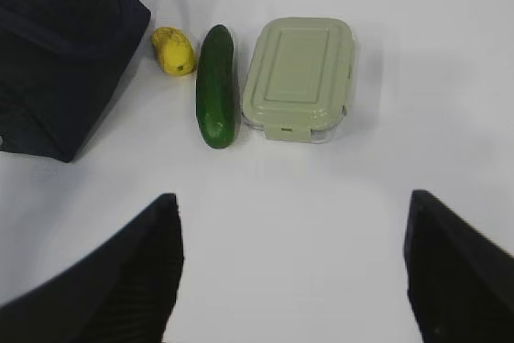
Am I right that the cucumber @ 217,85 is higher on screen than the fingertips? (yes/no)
Yes.
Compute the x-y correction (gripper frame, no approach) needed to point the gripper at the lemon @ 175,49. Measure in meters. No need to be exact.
The alignment correction needed for the lemon @ 175,49 in the gripper's frame is 0.12 m to the left and 0.06 m down.
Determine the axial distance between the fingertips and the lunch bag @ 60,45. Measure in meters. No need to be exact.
Close to 0.33 m.
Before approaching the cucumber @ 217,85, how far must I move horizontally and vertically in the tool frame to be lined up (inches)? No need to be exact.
The sideways and vertical offset from the gripper's axis to the cucumber @ 217,85 is 3 in to the left and 3 in down.
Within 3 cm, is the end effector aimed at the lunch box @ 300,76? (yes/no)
No.
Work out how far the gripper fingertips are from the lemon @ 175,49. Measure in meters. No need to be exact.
Approximately 0.43 m.
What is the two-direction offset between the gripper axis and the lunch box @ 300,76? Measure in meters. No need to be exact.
It's 0.01 m to the right and 0.06 m down in the gripper's frame.
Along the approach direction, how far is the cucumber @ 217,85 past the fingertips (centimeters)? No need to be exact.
Roughly 35 cm ahead of the tips.
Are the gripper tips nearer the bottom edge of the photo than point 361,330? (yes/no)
No.
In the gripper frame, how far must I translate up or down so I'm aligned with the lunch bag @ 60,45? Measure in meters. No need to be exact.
It's 0.03 m down.
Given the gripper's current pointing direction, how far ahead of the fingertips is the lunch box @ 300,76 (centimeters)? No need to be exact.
That'd be 32 cm.
